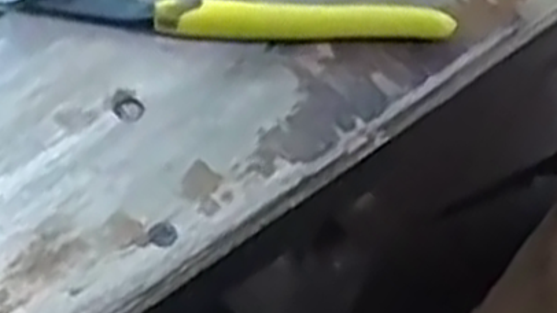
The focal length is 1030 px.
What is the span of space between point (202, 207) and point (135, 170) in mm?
26

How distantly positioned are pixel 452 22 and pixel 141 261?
142 millimetres

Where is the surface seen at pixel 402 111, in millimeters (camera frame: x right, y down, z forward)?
(43, -16, 363)

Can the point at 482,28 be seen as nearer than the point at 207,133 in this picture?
No

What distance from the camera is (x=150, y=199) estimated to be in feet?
1.074

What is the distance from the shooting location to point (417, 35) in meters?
0.368

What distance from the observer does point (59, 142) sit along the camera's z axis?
0.338 metres

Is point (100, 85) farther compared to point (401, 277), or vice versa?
point (401, 277)

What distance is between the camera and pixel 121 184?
13.03 inches

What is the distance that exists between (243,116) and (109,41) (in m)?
0.056

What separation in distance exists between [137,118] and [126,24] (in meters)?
0.040

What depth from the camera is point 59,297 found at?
1.000ft

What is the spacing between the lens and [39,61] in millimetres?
358

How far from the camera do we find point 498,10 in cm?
39.0

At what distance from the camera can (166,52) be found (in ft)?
1.195

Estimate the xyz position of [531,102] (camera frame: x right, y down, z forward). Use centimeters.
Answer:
(23.2, -5.0, 96.1)

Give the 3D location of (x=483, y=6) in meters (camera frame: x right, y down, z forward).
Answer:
(0.077, -0.056, 0.389)

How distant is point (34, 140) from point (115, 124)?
27 mm

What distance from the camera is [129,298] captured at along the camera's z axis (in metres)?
0.310

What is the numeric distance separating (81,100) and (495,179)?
0.700 meters

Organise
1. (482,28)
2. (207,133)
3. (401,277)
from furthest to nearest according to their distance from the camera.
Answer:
(401,277), (482,28), (207,133)

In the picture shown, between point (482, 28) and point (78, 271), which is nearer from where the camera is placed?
point (78, 271)

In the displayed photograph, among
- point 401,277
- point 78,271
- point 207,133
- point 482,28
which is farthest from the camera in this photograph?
point 401,277
